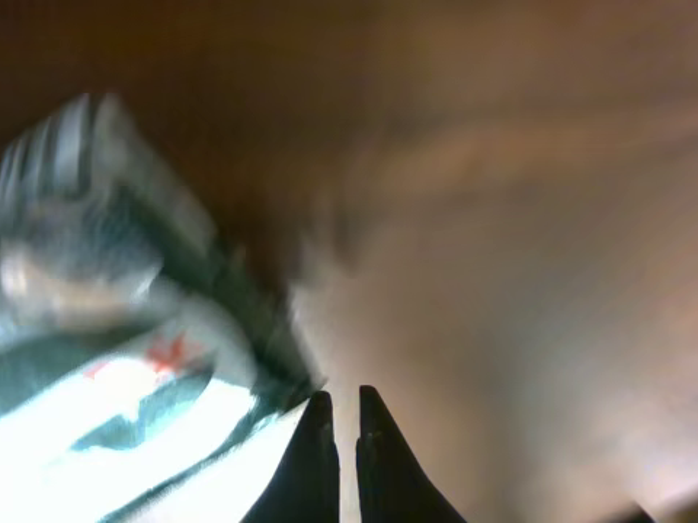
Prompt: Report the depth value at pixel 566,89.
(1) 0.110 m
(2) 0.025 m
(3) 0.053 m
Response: (1)

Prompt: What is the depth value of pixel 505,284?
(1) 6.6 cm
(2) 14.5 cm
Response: (2)

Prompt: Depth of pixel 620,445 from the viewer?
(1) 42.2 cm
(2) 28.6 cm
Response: (2)

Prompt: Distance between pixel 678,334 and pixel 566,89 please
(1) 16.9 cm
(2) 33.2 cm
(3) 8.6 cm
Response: (1)

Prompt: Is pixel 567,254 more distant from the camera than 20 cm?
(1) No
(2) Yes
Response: (1)

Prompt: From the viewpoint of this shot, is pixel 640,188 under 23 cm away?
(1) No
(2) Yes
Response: (2)

